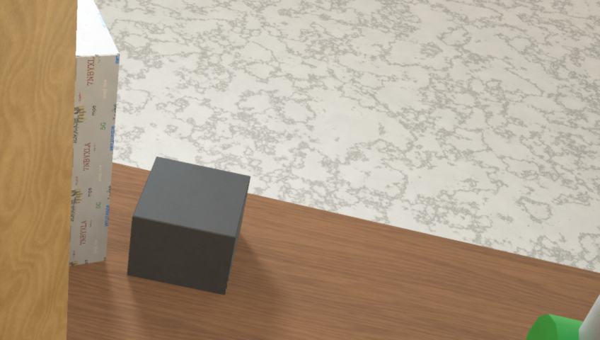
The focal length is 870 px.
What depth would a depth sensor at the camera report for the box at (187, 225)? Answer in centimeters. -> 72.9
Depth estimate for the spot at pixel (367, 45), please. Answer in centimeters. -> 251.1
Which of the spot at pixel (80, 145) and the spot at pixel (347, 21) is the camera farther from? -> spot at pixel (347, 21)
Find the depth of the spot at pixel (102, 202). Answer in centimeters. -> 73.2
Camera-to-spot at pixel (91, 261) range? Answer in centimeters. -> 77.0
